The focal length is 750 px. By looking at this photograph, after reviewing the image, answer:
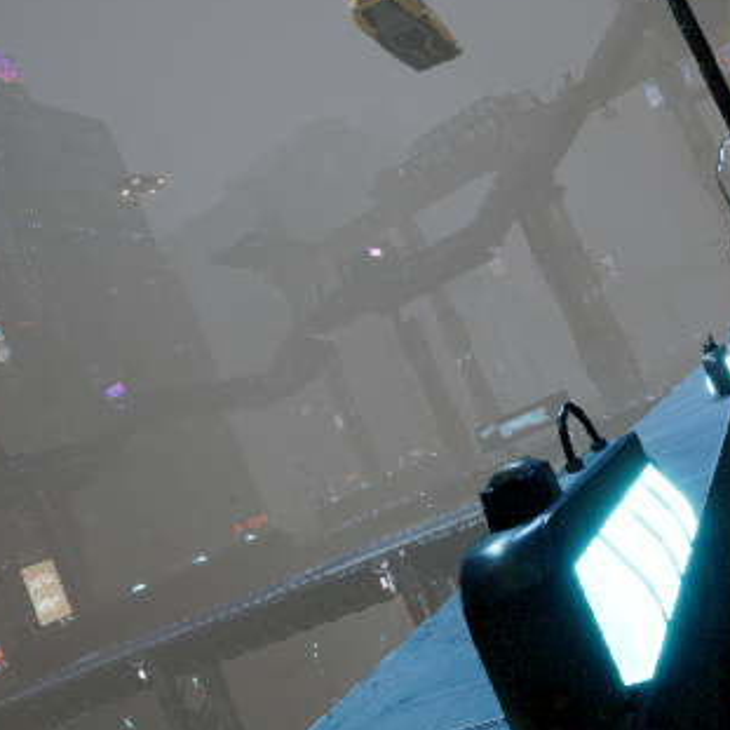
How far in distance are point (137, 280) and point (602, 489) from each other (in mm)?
81543

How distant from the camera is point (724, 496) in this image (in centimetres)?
328

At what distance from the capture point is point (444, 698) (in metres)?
2.05

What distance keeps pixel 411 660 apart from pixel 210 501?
7629 cm

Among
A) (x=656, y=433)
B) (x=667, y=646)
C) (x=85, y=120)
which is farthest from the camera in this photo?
(x=85, y=120)

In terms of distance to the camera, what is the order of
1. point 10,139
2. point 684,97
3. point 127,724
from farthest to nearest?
point 10,139
point 684,97
point 127,724

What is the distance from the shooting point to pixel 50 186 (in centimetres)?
7788

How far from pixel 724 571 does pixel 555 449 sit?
54833mm

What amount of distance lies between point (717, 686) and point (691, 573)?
358 millimetres

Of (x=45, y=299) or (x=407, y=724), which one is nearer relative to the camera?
(x=407, y=724)

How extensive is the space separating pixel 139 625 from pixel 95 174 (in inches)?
1971

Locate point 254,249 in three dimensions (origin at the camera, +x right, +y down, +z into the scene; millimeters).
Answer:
(-10569, -11907, 80725)

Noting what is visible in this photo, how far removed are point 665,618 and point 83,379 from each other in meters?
71.6

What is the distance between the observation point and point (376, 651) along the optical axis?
68.4m

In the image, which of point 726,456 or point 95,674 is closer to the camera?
point 726,456

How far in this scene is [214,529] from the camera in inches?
2887

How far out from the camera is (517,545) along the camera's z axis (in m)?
1.40

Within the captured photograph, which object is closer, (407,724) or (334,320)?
(407,724)

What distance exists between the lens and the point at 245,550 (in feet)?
203

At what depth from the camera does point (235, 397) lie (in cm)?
7021

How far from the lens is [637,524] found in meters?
1.83

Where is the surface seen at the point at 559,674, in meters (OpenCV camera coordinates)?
(0.35, 0.55, 1.30)

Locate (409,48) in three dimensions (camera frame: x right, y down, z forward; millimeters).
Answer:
(1452, -9169, 21749)
